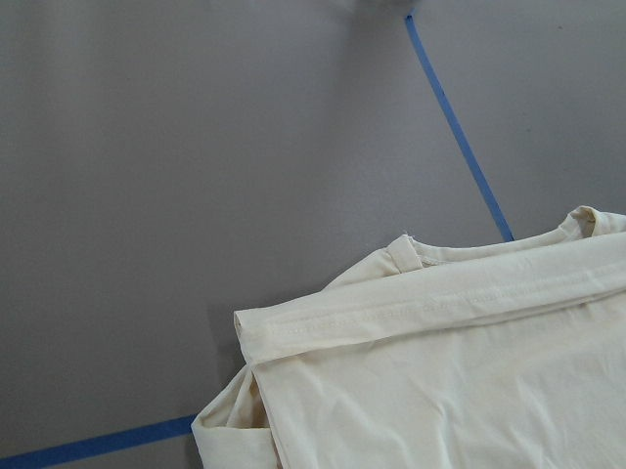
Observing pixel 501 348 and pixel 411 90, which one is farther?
pixel 411 90

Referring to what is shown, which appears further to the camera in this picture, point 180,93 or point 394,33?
point 394,33

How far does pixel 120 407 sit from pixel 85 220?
13.4cm

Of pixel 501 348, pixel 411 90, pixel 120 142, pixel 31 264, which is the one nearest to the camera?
pixel 31 264

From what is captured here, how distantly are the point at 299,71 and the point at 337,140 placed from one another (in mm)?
83

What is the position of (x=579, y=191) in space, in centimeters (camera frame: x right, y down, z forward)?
(23.7, -4.0, 40.5)

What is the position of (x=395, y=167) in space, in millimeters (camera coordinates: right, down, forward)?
(70, -59, 385)

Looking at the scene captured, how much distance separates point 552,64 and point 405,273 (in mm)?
315

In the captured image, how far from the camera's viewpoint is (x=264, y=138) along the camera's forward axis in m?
0.379

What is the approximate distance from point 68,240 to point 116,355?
0.295ft

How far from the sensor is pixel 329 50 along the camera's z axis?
0.438m

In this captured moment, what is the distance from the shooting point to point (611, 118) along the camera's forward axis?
1.491 ft

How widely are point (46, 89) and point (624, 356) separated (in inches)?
19.50

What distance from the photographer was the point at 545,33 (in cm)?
50.2

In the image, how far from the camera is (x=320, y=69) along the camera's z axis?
16.73 inches

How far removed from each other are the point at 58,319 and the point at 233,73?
0.248m

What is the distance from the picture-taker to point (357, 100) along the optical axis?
16.31 inches

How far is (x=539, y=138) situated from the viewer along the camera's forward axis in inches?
16.80

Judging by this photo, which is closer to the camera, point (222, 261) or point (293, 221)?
point (222, 261)

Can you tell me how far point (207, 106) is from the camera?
386 millimetres

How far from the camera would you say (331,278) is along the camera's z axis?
33.2 centimetres

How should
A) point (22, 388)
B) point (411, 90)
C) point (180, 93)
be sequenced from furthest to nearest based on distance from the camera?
point (411, 90), point (180, 93), point (22, 388)

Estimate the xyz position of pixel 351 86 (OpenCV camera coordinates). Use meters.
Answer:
(0.035, -0.140, 0.421)
